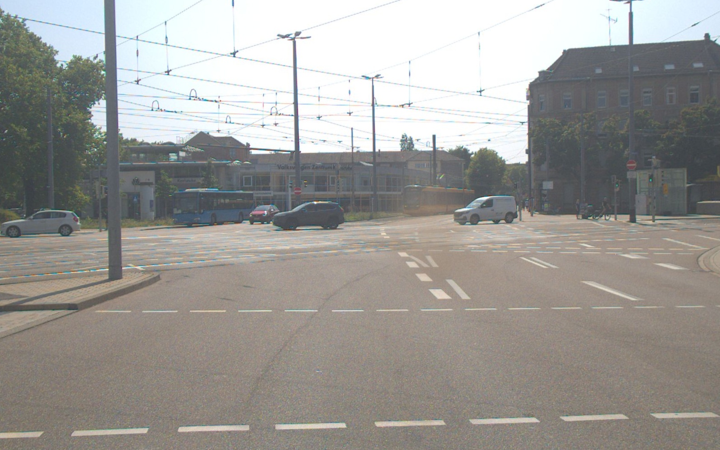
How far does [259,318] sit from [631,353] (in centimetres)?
492

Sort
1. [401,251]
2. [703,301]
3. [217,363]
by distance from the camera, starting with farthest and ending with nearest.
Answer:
[401,251]
[703,301]
[217,363]

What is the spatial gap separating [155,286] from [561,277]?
8650 millimetres

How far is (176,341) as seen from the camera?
837 centimetres

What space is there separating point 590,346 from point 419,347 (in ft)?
6.28

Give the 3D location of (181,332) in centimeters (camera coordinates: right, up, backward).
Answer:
(-216, -125, -884)

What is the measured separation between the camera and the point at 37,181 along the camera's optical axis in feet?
244

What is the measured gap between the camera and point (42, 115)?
65.4m

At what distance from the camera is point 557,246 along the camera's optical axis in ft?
83.3

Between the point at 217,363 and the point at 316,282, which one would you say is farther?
the point at 316,282

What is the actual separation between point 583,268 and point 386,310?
29.3ft

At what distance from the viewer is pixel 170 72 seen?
22.7 metres

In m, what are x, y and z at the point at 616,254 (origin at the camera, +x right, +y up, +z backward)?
(7.78, -0.86, -22.27)

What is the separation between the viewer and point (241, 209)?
226ft

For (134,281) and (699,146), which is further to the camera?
(699,146)

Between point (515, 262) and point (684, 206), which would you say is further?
point (684, 206)

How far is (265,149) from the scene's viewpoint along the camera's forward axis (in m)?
55.9

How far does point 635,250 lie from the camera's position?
2386cm

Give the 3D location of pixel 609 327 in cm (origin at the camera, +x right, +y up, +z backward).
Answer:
(330, -128, -970)

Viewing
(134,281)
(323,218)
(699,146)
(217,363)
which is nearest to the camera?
(217,363)

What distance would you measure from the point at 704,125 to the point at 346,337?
3035 inches

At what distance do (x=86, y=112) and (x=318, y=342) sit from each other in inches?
3030

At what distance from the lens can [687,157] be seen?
256ft
